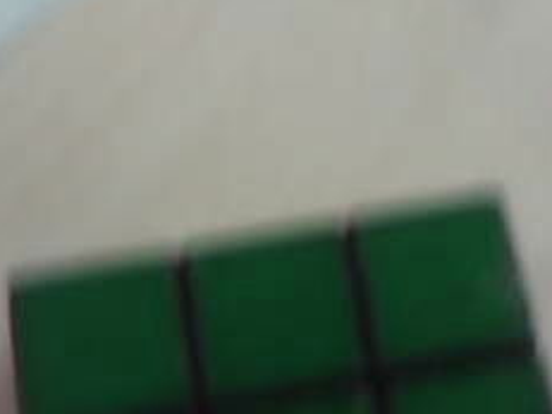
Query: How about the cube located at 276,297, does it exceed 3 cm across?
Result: no
